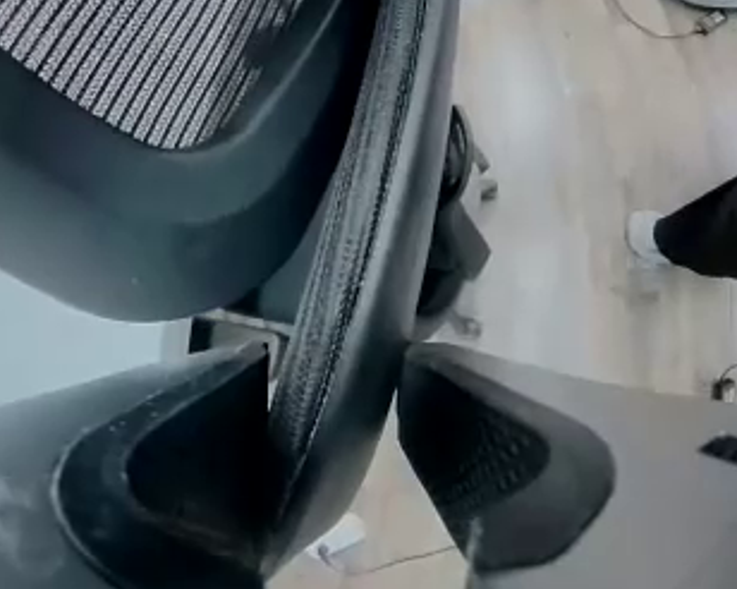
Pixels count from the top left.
A straight line from the surface at x=601, y=106 to the surface at x=482, y=286 would be 63.9 centimeters long.
In the real scene, the surface at x=544, y=216 and the surface at x=527, y=154 are separated by 19.2 centimeters, point to point.
The camera's distance to the surface at x=601, y=106 comes out to 88.3 centimeters.
The distance from the camera to the surface at x=527, y=154 is 98.0 centimeters.
Looking through the camera, the surface at x=482, y=286 is about 103.4 centimeters away.
The estimated depth of the surface at x=608, y=324 from the camera is 90.3 centimeters.
From the surface at x=496, y=240 to the surface at x=625, y=34 it is 79.2 centimeters.
